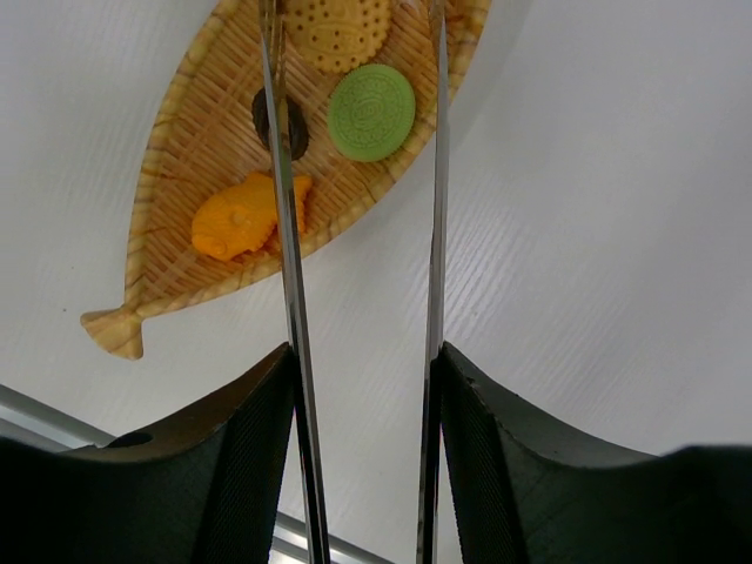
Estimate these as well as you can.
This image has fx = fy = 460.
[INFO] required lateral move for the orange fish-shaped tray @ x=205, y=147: Left.
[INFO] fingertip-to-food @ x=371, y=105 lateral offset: 0.002 meters right.
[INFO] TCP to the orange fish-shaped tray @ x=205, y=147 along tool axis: 0.114 meters.
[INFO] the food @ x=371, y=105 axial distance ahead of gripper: 0.115 meters.
